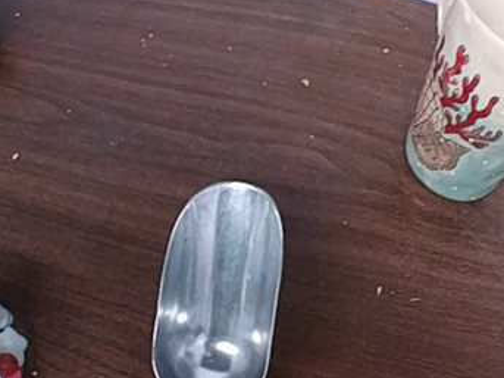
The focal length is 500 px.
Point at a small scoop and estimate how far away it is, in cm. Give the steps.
Position in the image: (218, 296)
Opposite edges: (153, 350), (268, 366)
Span in the image = sqrt((268 - 153)^2 + (366 - 350)^2) = 116 px
Physical span: about 5.6 cm
Depth = focal length * physical span / span in the image = 500 * 5.6 / 116 = 24.1 cm
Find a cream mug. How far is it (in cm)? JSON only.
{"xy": [490, 50], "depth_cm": 20.8}
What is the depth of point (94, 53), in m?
0.39
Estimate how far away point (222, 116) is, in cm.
35.3
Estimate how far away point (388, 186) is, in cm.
32.6
